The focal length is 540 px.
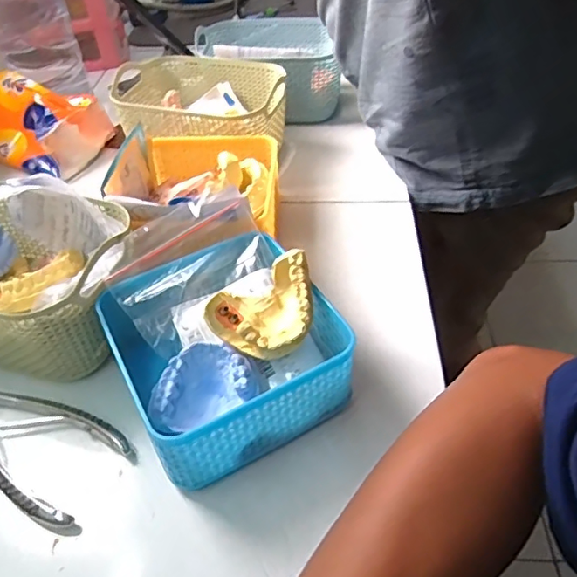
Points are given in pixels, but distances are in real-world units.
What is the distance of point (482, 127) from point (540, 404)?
279mm

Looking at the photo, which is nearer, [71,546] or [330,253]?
[71,546]

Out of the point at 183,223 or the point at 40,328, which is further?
the point at 183,223

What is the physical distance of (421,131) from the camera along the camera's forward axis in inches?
18.87

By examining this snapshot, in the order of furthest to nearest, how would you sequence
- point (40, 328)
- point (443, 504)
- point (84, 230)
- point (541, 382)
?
point (84, 230) > point (40, 328) > point (541, 382) > point (443, 504)

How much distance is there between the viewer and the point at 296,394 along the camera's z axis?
0.32 metres

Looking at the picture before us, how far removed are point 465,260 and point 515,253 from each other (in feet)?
0.22

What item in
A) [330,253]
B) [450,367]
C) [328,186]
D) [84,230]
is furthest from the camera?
[450,367]

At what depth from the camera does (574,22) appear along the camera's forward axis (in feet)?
1.31

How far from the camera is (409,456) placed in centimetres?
27.2

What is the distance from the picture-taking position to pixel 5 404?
37.0cm

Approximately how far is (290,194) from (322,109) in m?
0.14

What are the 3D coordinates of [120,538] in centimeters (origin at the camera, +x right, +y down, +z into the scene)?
(-9.5, 14.2, 31.2)

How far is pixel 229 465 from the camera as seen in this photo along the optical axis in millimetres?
324

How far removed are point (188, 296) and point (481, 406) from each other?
19.1cm

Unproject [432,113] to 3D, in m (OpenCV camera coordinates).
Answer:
(0.122, -0.149, 0.457)

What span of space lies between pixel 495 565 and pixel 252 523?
0.421 feet

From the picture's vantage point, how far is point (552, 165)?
48.5cm

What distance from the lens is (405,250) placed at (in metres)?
0.46

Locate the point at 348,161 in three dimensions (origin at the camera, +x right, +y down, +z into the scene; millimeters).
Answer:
(63, -133, 563)

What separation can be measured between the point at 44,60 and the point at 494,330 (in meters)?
1.17

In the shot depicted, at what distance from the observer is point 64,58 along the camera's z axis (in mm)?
599

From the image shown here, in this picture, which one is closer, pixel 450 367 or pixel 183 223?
pixel 183 223
